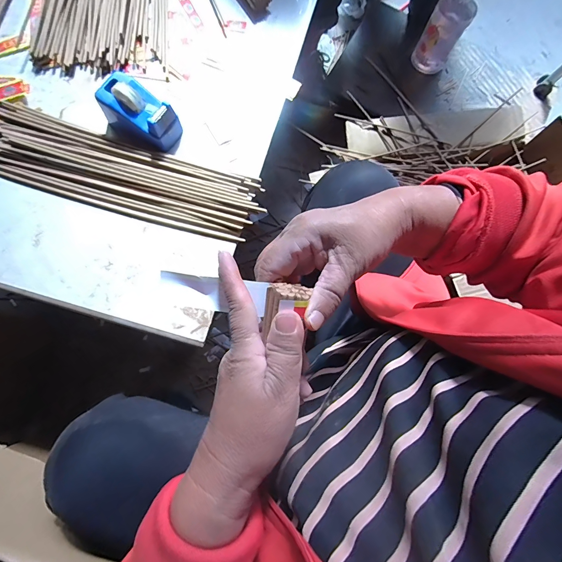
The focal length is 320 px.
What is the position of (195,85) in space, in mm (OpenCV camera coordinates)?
(-128, -293, 474)

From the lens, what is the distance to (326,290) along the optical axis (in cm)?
21.4

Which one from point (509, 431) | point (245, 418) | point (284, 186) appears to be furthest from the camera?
point (284, 186)

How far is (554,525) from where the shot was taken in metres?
0.133

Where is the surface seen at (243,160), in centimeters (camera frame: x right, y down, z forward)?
(-5.3, -16.9, 44.7)

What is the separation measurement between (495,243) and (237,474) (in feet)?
0.813

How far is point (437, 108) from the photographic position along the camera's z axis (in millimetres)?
886

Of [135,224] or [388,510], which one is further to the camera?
[135,224]

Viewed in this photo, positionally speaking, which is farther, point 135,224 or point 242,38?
point 242,38

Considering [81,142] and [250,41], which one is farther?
[250,41]

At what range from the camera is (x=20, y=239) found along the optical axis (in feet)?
1.302

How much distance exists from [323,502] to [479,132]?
89.2cm

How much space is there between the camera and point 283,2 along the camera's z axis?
520 millimetres

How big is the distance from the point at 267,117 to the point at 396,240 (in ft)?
1.043

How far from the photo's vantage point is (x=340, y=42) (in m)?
1.053

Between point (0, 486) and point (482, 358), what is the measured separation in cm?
57.1

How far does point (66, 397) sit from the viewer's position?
71.7 cm

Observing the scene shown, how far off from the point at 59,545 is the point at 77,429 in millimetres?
132

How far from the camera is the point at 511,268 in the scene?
27.6 cm

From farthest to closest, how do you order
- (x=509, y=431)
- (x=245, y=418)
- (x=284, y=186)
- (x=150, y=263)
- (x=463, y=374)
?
1. (x=284, y=186)
2. (x=150, y=263)
3. (x=463, y=374)
4. (x=245, y=418)
5. (x=509, y=431)

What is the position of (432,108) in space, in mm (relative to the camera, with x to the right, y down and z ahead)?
(410, -471, 889)

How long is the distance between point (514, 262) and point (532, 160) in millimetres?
624

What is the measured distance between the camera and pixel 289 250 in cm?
21.9
